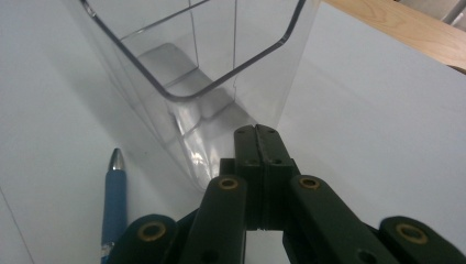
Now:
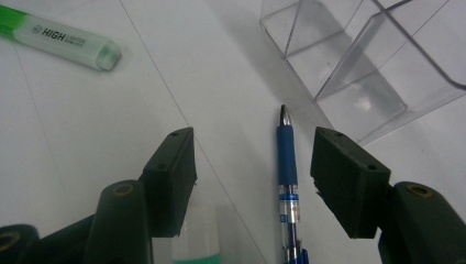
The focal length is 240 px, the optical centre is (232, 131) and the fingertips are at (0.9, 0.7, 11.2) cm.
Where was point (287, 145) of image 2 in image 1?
[113, 193]
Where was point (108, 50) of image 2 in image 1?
out of view
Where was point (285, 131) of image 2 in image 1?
[111, 177]
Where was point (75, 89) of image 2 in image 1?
out of view
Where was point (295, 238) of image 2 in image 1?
out of view
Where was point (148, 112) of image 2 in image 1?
out of view
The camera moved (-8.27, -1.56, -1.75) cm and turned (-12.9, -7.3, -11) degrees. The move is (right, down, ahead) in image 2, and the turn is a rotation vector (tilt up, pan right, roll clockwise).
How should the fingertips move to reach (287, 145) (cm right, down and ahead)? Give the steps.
Same point in image 1: (113, 193)
Lens distortion: small
With the camera's turn undone = (113, 193) rotated by (12.9, 7.3, 11) degrees = (147, 117)
Parallax in x = 147 − 287 = -140 px
Pixels from centre = 147 − 232 = -85 px
Depth = (focal length × move right − pixels from centre × move ahead) / parallax = (240 × (-8.27) − (-85) × (-1.75)) / (-140) = (-1984.8 − 148.75) / (-140) = -2133.55 / (-140) = 15.2 cm
Right of the camera = (x − centre x) × depth / focal length = (287 − 232) × 15.2 / 240 = 3.5 cm
Down from the camera = (y − centre y) × depth / focal length = (145 − 131) × 15.2 / 240 = 0.9 cm
Offset = (right, down, depth) − fingertips = (3.5, 0.9, 15.2) − (0.9, 0.7, 11.2) = (2.6, 0.2, 4.0) cm
Between the fingers? no
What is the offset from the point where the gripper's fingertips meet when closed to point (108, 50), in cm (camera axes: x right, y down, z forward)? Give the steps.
Same point in image 1: out of view, so can't triangulate
Depth ≈ 17.6 cm
Right of the camera = (x − centre x) × depth / focal length = (108 − 232) × 17.6 / 240 = -9.1 cm
Down from the camera = (y − centre y) × depth / focal length = (50 − 131) × 17.6 / 240 = -5.9 cm
Offset = (right, down, depth) − fingertips = (-9.1, -5.9, 17.6) − (0.9, 0.7, 11.2) = (-10.0, -6.6, 6.4) cm
Between the fingers? no
